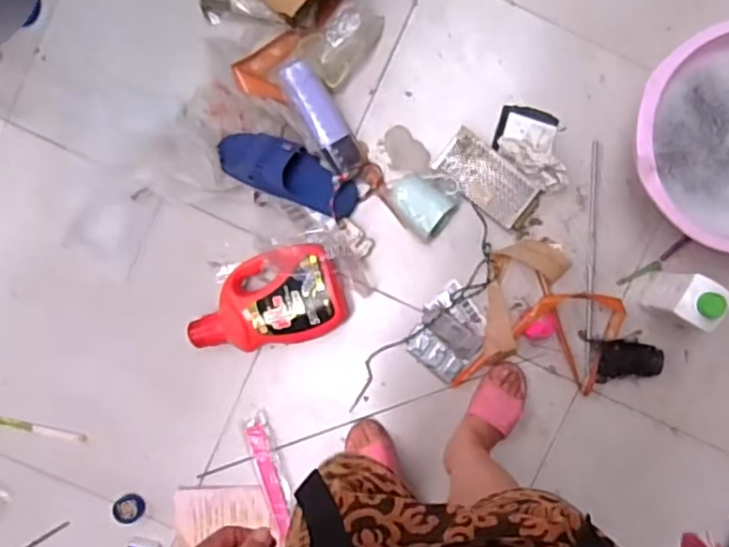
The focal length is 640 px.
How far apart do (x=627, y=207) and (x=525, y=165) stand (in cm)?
20.7

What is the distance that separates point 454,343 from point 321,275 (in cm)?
27.5

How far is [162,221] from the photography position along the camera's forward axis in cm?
125.7

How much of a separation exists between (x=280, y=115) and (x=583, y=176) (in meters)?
0.558

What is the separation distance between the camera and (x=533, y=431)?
1.181 meters

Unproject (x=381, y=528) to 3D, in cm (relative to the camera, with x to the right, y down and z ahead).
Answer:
(1.8, 23.2, 56.9)

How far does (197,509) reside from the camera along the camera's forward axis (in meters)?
1.247

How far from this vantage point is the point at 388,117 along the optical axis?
3.940 feet

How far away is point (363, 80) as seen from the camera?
3.904 ft

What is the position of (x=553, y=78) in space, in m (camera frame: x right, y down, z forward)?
(0.351, -0.356, 1.145)

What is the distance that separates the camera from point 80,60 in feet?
4.390

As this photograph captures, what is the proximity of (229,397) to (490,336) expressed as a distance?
519 millimetres

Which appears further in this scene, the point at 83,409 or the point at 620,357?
the point at 83,409

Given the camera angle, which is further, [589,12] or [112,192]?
[112,192]

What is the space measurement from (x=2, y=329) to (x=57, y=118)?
422 mm

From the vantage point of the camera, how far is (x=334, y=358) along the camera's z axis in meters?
1.232

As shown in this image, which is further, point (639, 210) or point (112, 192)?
point (112, 192)

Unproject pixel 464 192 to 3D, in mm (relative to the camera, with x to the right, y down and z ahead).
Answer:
(189, -145, 1151)

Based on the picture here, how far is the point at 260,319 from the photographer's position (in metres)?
1.170

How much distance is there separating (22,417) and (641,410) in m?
1.185

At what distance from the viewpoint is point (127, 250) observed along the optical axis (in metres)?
1.271
